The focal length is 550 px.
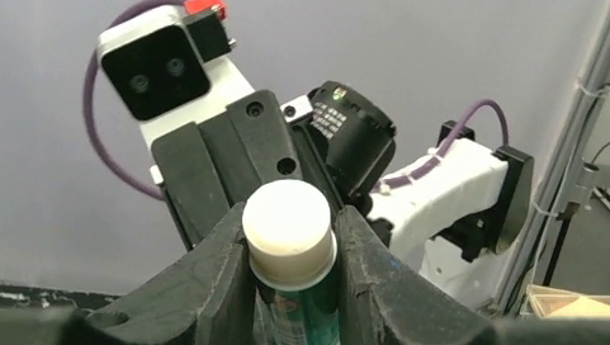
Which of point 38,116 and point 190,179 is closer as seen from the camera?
point 190,179

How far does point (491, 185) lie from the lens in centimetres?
51.0

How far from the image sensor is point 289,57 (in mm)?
756

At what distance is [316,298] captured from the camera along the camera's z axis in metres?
0.119

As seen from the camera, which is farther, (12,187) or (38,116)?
(12,187)

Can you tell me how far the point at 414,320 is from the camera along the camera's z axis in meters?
0.073

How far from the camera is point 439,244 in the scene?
1.919 feet

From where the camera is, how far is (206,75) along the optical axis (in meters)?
0.262

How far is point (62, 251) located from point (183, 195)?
78.9 centimetres

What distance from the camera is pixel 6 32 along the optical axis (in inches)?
28.91

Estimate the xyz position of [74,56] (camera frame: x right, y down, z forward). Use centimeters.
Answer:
(-32.0, -16.1, 74.9)

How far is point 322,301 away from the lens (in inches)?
4.77

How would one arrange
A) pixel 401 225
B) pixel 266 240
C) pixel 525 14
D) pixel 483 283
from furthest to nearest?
pixel 483 283 > pixel 525 14 > pixel 401 225 > pixel 266 240

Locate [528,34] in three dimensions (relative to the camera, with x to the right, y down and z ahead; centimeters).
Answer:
(31.8, -19.6, 76.9)

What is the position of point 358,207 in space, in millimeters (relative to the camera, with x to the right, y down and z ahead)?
(34, 22, 346)

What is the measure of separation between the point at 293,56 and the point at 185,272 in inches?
26.93

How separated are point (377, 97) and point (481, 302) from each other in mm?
458

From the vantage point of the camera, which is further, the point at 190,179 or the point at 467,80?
the point at 467,80

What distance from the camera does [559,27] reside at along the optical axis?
2.519 feet

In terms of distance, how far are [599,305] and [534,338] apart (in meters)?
1.180

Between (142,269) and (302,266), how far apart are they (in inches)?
34.90

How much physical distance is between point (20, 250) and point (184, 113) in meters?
0.791

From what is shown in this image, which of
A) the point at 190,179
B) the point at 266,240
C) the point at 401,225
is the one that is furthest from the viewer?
the point at 401,225
